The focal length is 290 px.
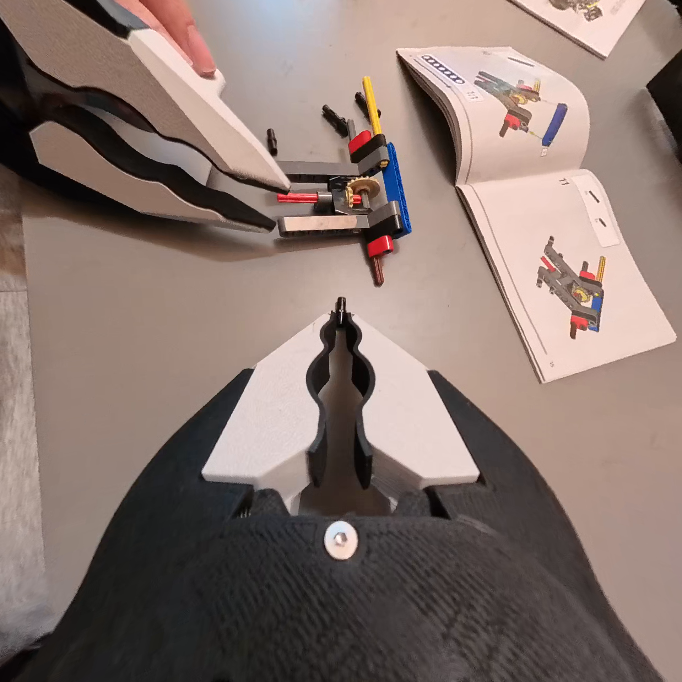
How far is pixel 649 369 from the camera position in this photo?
0.569 ft

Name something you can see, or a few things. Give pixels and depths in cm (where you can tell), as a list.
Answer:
- half-built lego model [350,195]: 15.7 cm
- open booklet [553,258]: 18.5 cm
- small black pin [340,308]

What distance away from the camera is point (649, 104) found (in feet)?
0.801

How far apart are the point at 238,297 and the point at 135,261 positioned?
0.057 metres

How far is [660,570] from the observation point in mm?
142

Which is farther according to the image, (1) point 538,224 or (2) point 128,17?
(1) point 538,224

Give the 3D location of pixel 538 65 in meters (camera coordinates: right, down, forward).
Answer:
(0.151, -0.210, 0.218)

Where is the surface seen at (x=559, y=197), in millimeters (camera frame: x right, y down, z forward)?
(149, -98, 195)

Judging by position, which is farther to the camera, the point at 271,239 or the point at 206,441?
the point at 271,239

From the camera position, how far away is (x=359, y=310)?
16.0 centimetres

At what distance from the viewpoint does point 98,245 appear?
150 mm

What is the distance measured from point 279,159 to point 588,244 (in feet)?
0.688

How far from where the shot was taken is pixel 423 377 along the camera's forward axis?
0.091 m

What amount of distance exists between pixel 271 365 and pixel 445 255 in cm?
13.5

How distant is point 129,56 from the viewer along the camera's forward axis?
9.4 centimetres

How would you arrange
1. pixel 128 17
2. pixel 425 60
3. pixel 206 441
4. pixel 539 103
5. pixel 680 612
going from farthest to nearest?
pixel 425 60 > pixel 539 103 > pixel 680 612 > pixel 128 17 > pixel 206 441

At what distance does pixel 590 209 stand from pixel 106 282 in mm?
300

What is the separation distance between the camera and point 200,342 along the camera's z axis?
144mm
